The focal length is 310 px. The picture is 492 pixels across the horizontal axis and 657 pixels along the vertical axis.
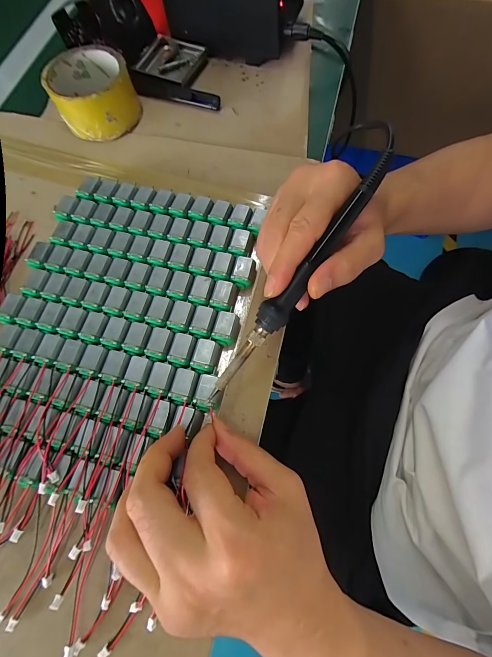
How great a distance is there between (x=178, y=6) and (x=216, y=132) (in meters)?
0.150

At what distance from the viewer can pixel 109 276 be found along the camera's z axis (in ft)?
0.908

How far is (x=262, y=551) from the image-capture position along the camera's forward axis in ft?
0.510

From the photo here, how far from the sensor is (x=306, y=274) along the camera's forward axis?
0.212 meters

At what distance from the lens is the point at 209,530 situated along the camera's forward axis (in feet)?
0.533

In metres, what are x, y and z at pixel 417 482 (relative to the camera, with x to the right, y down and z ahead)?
(0.165, 0.148, 0.303)

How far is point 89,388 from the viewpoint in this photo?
0.245 meters

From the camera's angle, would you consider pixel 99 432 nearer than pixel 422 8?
Yes

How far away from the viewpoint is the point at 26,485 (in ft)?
0.735

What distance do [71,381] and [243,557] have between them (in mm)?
180

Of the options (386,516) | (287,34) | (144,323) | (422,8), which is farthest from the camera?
(422,8)

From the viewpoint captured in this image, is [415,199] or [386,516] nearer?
[415,199]

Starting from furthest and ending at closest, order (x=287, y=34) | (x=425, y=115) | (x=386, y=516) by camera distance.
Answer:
1. (x=425, y=115)
2. (x=287, y=34)
3. (x=386, y=516)

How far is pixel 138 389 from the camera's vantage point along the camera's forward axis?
0.801 ft

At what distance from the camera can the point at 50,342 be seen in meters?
0.259

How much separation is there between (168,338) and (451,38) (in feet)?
3.006

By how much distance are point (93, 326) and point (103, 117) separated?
232 millimetres

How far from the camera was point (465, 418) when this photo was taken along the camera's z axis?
27.3cm

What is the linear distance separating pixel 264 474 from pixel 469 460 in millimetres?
185

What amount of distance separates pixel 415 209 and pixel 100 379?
31.0 cm

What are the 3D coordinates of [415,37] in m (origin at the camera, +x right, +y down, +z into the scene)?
(0.367, -0.630, 0.671)

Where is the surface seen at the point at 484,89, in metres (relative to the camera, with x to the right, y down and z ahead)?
(0.599, -0.600, 0.778)

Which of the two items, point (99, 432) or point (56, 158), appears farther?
point (56, 158)
